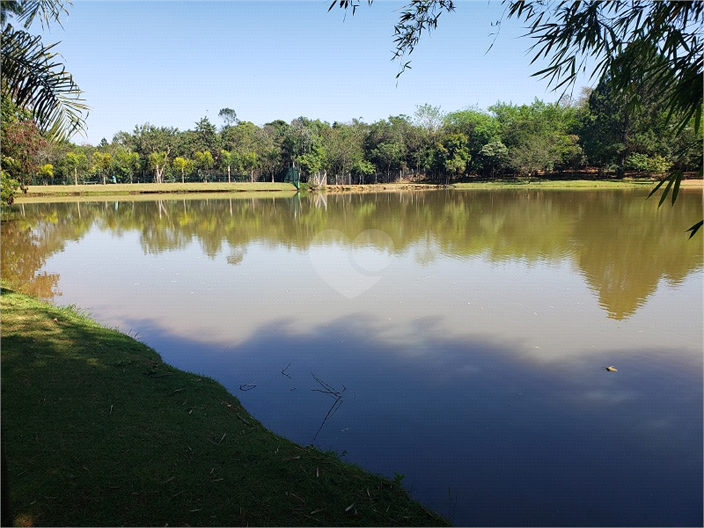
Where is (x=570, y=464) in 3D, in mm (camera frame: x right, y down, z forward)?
(1795, 1648, 3977)

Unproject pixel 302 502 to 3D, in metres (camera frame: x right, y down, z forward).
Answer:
(-0.31, 1.50, 3.04)

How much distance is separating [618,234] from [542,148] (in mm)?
39459

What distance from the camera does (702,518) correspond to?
337cm

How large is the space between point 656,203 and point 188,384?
29153 millimetres

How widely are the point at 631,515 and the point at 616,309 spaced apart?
17.5 feet

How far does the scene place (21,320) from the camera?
6.48 meters

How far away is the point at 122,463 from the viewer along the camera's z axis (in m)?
3.26

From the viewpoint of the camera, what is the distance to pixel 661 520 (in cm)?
335

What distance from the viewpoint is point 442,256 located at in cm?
1312

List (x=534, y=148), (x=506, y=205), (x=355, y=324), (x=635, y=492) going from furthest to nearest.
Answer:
1. (x=534, y=148)
2. (x=506, y=205)
3. (x=355, y=324)
4. (x=635, y=492)

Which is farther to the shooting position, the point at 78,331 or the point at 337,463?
the point at 78,331

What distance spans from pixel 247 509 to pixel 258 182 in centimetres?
6065

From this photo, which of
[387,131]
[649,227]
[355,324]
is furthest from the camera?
[387,131]

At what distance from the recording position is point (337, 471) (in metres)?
3.47

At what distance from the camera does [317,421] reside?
4.69m

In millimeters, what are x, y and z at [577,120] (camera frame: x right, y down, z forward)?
(25971, -16534, 55781)

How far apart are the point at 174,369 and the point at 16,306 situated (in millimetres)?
3650

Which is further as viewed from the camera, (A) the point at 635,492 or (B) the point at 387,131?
(B) the point at 387,131

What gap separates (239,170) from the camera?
60.8 metres

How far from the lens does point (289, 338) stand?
7.04 m

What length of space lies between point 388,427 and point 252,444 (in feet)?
4.64
